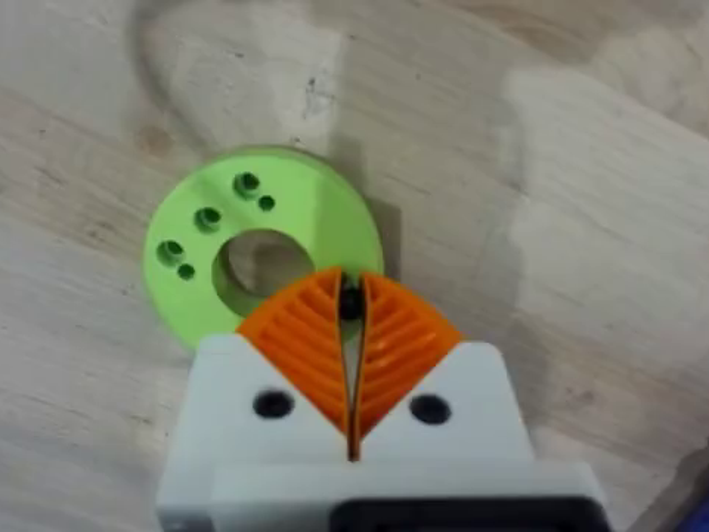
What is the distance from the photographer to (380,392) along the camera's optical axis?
0.154m

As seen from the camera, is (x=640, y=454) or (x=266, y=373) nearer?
(x=266, y=373)

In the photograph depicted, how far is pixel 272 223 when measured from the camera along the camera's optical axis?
19.1 cm

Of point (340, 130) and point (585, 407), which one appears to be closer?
point (340, 130)

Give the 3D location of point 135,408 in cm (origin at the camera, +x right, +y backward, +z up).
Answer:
(-10.1, -24.5, -6.5)

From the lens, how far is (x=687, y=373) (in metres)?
0.250

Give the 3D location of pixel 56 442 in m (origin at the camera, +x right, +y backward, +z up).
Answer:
(-0.141, -0.252, -0.084)

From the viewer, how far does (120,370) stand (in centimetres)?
23.7

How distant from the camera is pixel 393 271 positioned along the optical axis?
223mm

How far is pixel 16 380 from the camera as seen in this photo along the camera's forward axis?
0.237 m

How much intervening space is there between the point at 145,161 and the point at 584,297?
18.6 cm

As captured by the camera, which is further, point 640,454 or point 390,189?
point 640,454

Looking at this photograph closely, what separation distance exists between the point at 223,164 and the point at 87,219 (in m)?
0.068

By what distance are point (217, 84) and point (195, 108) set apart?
0.012 m

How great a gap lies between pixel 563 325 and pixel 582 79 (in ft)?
0.335

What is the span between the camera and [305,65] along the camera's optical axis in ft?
0.621

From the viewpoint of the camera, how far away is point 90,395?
0.793ft
